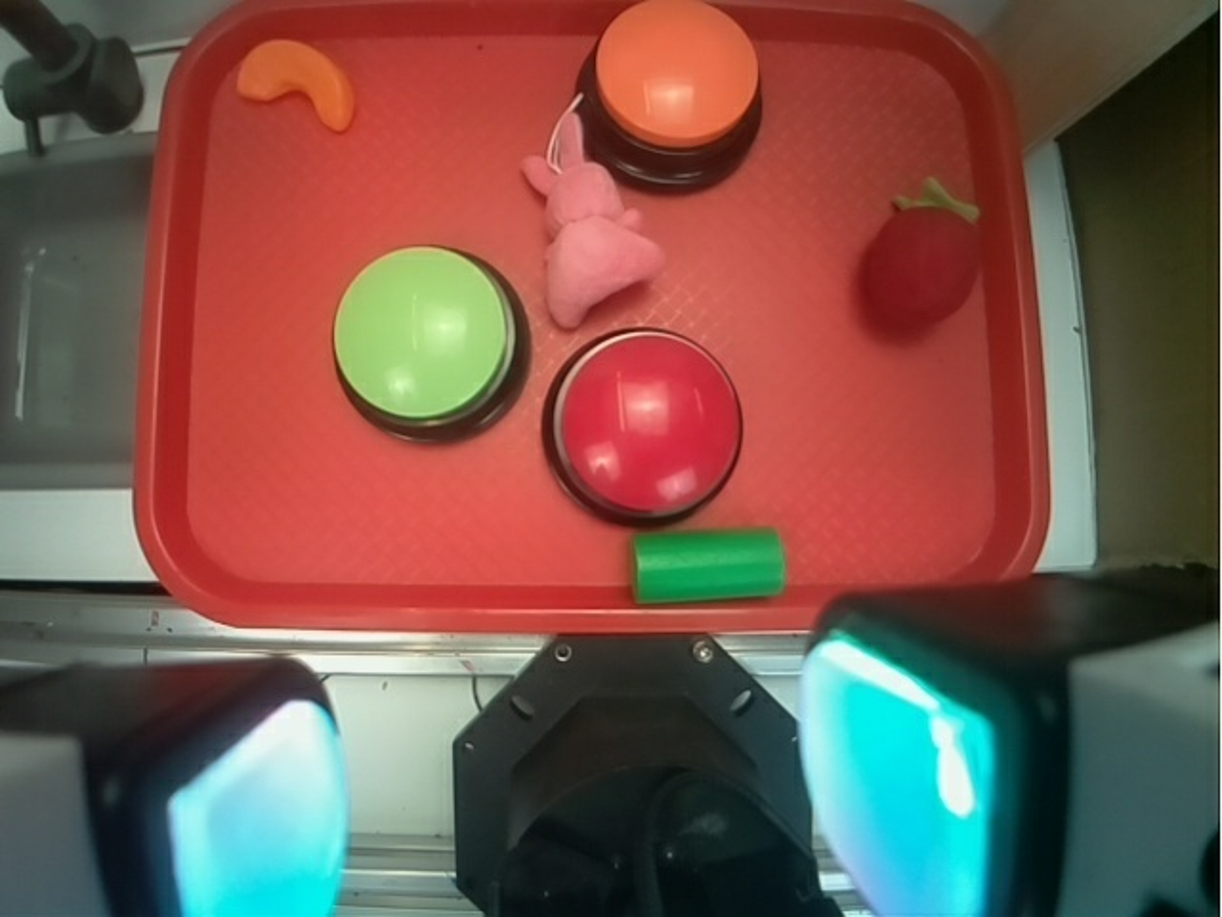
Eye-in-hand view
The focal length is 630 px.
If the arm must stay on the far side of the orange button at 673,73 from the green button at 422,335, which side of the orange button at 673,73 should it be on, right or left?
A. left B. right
B
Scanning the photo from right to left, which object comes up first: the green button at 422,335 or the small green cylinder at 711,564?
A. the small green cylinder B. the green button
A
